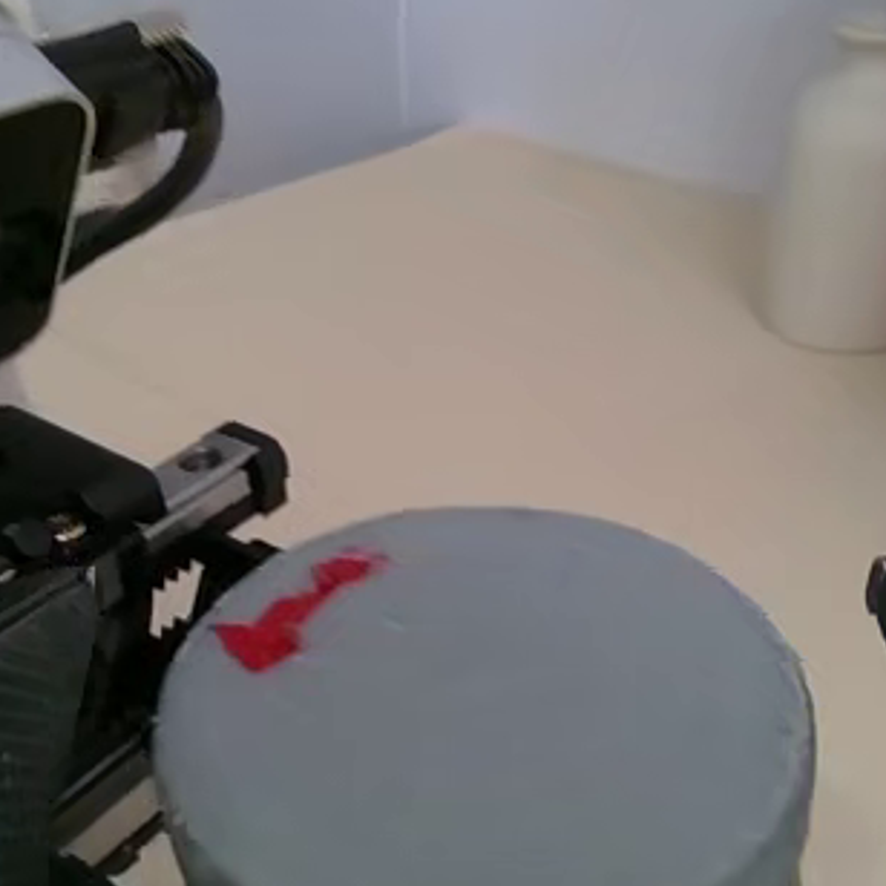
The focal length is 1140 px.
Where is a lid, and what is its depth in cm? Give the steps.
Location: (476, 752)
Endpoints: (159, 776), (812, 776)
Span in the image = 812 - 159 = 653 px
Actual span ≈ 4.5 cm
Depth = focal length * actual span / span in the image = 1140 * 4.5 / 653 = 7.9 cm
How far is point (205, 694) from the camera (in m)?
0.085
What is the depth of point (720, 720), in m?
0.080
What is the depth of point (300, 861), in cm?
7.3
